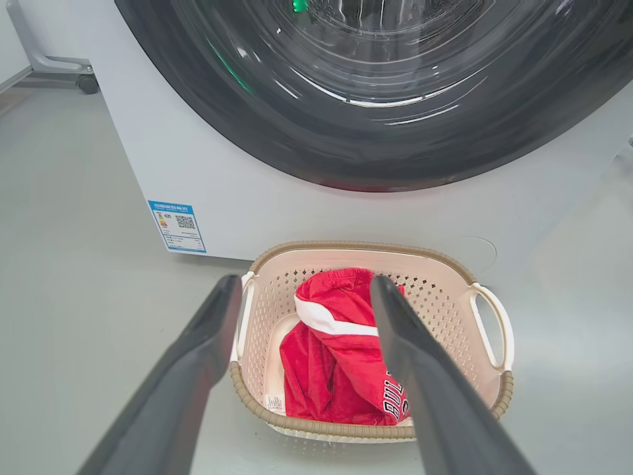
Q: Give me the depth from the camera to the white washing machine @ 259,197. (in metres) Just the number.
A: 0.433
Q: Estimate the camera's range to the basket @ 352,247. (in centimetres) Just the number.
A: 42.4
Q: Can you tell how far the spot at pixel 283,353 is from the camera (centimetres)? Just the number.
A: 40.2
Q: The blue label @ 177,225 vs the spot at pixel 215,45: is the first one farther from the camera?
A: Yes.
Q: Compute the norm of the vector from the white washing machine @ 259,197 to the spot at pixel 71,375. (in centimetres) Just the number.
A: 34.4
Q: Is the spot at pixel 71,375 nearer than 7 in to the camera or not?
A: No.
